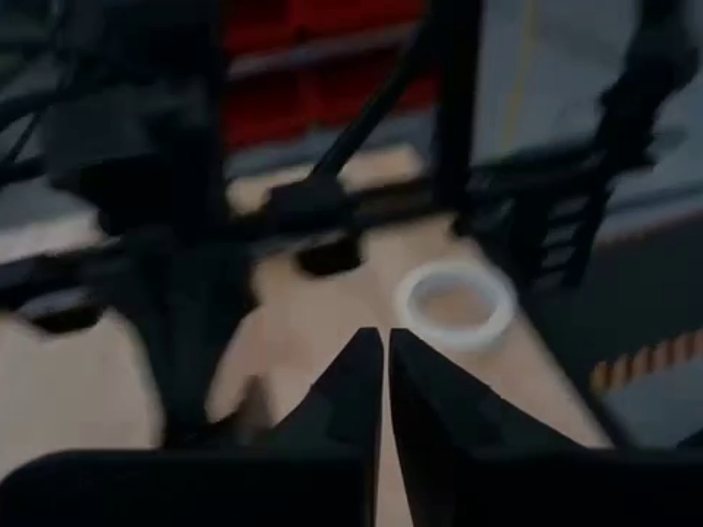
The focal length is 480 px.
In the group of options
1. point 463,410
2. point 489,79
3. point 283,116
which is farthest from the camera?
point 489,79

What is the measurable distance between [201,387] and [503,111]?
2.537 m

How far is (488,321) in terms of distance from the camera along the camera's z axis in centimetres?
45.2

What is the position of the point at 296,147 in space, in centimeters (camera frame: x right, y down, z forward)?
(-22.9, -48.2, 196.3)

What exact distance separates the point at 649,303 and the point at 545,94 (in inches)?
62.86

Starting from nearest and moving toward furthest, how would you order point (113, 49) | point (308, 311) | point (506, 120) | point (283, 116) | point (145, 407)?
point (113, 49), point (145, 407), point (308, 311), point (283, 116), point (506, 120)

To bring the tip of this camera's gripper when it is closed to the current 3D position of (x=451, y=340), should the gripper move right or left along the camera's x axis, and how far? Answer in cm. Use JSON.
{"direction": "right", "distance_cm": 8.5}

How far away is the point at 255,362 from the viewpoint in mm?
465

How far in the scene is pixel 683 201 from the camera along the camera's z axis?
5.897 ft

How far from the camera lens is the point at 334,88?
1.905 metres

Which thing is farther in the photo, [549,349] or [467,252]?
[467,252]

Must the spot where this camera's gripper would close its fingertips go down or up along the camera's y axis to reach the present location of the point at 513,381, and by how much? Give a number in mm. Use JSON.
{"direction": "down", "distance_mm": 84}

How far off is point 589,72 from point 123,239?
10.275 ft

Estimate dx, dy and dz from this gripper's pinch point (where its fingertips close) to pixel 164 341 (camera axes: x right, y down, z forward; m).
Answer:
(-0.095, 0.017, 0.108)

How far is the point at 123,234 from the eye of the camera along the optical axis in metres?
0.228

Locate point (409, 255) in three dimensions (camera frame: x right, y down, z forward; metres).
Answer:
(0.068, -0.009, 0.562)

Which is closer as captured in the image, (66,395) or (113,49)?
(113,49)

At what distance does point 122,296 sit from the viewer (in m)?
0.225

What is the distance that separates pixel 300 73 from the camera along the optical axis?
1.840 metres

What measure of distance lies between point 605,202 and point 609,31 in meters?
3.290

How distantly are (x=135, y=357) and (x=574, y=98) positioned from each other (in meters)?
2.660

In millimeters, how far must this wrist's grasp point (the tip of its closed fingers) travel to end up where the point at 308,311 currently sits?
405

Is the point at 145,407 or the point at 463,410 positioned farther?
the point at 145,407

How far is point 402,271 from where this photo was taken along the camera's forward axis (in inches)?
21.31

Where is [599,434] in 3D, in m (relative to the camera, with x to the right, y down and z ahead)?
(0.197, 0.136, 0.377)

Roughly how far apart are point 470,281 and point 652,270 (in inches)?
51.73

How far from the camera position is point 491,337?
43.8 cm
